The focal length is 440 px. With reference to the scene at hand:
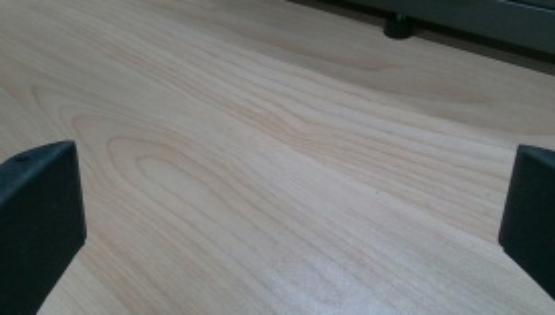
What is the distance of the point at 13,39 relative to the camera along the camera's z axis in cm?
40.9

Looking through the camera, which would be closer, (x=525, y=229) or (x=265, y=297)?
(x=525, y=229)

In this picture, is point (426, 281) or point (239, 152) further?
point (239, 152)

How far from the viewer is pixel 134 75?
13.52 inches

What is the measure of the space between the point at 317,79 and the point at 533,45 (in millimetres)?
152

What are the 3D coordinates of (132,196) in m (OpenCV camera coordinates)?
(-0.083, 0.022, 0.247)

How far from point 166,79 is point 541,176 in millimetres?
290

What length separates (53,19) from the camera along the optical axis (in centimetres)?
43.8

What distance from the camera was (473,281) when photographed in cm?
19.8

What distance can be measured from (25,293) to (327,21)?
36.0cm

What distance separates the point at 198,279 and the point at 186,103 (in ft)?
0.470

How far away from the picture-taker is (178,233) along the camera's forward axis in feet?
0.741

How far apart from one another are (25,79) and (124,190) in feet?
0.582

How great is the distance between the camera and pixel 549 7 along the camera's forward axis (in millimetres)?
294

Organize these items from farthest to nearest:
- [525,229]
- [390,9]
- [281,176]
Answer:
[390,9] > [281,176] > [525,229]

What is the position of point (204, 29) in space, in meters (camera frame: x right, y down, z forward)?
(-0.067, -0.119, 0.396)

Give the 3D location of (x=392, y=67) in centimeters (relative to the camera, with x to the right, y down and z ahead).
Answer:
(8.5, -6.7, 32.8)

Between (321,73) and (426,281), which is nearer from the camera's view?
(426,281)

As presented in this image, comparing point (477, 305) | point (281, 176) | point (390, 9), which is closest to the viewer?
point (477, 305)

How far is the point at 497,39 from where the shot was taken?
32.5 cm

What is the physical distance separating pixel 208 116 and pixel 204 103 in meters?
0.015

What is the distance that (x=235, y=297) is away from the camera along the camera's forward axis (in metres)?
0.198

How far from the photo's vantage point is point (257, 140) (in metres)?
0.277
